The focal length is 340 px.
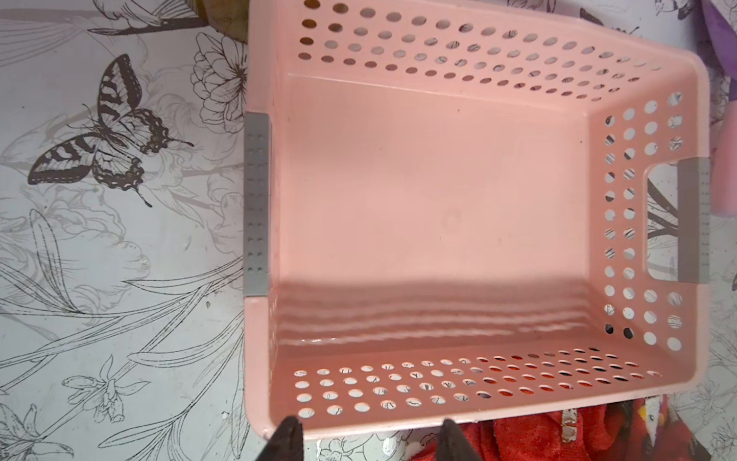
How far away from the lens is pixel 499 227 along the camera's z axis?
282 millimetres

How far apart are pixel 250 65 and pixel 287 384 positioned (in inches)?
6.25

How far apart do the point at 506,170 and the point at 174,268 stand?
0.257 m

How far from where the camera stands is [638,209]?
0.263 meters

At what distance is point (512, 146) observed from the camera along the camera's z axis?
0.939 ft

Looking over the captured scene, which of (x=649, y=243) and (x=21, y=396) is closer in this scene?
(x=21, y=396)

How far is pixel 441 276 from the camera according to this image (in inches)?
10.54

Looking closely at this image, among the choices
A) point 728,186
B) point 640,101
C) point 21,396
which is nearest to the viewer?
point 21,396

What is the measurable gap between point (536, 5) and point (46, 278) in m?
0.407

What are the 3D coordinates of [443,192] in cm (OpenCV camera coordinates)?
(5.9, -2.7, 27.0)

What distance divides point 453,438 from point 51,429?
0.254 meters

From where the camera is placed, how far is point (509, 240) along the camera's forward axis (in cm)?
28.4

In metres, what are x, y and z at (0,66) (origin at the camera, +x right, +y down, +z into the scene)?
(-0.215, -0.090, 0.205)

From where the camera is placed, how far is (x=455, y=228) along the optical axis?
272 millimetres

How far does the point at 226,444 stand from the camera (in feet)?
0.749

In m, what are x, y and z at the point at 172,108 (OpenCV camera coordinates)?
(-0.127, -0.074, 0.227)

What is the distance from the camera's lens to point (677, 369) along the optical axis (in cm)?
23.1

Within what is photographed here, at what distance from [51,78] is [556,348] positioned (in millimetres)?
390

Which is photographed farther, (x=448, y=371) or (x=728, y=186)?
(x=728, y=186)

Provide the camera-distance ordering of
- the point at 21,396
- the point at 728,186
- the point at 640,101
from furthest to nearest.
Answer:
the point at 728,186 > the point at 640,101 > the point at 21,396

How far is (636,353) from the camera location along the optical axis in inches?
10.07

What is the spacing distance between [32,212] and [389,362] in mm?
237
